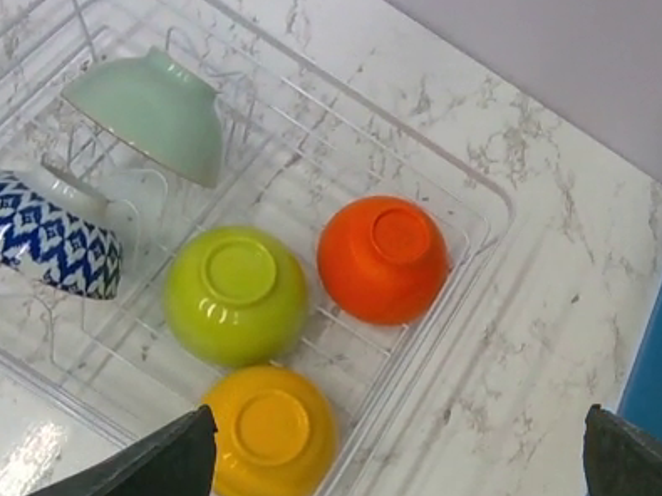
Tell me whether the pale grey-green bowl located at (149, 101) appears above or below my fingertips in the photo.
above

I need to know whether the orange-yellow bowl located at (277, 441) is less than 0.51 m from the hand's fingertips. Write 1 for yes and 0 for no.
1

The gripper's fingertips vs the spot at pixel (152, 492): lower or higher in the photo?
higher

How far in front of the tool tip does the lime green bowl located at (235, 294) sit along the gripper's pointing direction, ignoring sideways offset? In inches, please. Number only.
9.4

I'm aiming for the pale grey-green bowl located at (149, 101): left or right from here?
left

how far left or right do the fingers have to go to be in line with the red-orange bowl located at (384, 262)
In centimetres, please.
left by 1.2

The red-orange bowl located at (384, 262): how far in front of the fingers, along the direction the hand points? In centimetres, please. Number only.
28.6

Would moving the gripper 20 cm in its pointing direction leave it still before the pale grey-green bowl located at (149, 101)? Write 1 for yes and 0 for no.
1

